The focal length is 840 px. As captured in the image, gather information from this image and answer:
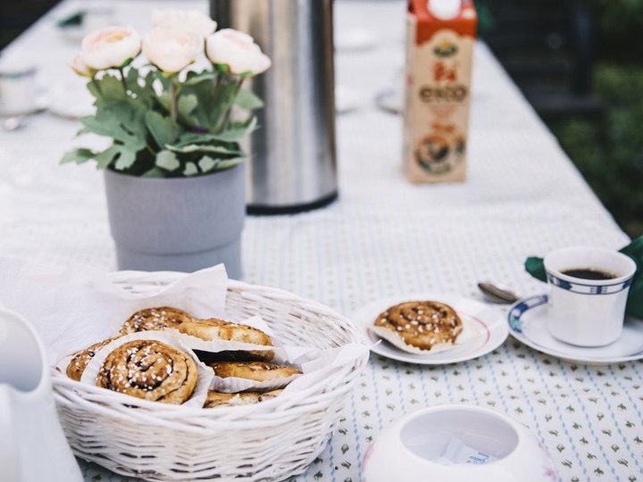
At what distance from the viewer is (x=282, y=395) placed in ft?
1.96

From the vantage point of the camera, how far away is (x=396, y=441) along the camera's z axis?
22.5 inches

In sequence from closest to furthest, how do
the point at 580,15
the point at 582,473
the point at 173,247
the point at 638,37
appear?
the point at 582,473
the point at 173,247
the point at 580,15
the point at 638,37

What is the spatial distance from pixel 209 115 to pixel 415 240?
36 centimetres

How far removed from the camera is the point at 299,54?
1140mm

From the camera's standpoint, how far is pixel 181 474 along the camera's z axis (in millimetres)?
618

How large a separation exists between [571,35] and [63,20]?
1.58m

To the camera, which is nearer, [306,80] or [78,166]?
[306,80]

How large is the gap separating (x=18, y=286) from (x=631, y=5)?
3.78 meters

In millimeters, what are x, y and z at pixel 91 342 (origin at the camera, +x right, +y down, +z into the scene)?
(-212, 93, 766)

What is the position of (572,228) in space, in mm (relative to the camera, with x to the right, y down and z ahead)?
(346, -17, 1179)

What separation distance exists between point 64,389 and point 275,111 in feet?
2.07

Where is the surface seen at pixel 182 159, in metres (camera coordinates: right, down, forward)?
(-0.15, -0.09, 0.91)

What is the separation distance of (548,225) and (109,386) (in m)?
0.75

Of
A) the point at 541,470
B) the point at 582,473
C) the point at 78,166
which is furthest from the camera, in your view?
the point at 78,166

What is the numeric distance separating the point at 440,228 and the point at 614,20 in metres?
3.26

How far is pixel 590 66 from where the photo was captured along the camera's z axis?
8.93 ft

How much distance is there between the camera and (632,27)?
419cm

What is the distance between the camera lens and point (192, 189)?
0.89m

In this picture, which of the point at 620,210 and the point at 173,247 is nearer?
the point at 173,247

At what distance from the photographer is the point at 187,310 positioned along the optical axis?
80cm

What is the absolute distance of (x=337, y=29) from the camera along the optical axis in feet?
7.73

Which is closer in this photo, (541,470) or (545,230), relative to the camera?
(541,470)
